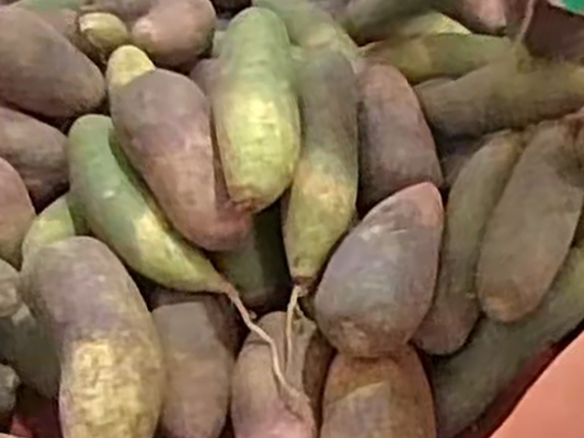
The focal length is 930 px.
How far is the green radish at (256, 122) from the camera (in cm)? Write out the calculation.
Endpoints: (243, 10), (267, 208)
Physical size ≈ 14.3 cm
Apparent size = √((267 − 243)² + (208 − 10)²) = 199 px
Distance from the camera = focal length × physical size / apparent size = 930 × 14.3 / 199 = 66.8 cm
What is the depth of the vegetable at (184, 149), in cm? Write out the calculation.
Endpoints: (132, 47), (208, 252)
Physical size ≈ 15.8 cm
Apparent size = √((208 − 132)² + (252 − 47)²) = 219 px
Distance from the camera = focal length × physical size / apparent size = 930 × 15.8 / 219 = 67.1 cm
